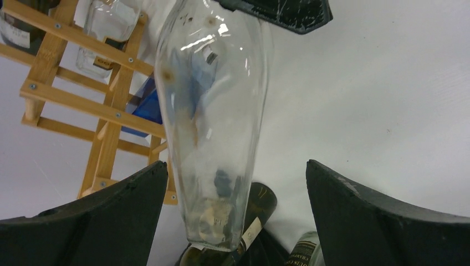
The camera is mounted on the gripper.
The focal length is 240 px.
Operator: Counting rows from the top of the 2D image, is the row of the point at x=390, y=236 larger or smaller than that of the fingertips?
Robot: The row number is larger for the point at x=390, y=236.
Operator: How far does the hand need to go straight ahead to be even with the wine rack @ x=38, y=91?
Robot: It's 15.9 centimeters.
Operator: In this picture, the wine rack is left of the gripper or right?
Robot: Left, that's it.
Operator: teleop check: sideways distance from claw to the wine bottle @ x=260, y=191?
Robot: 4.4 centimeters right or so.
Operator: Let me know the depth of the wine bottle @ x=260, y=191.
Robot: The camera is 45.8 centimeters from the wine bottle @ x=260, y=191.
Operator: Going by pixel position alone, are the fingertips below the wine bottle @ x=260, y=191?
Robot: No.
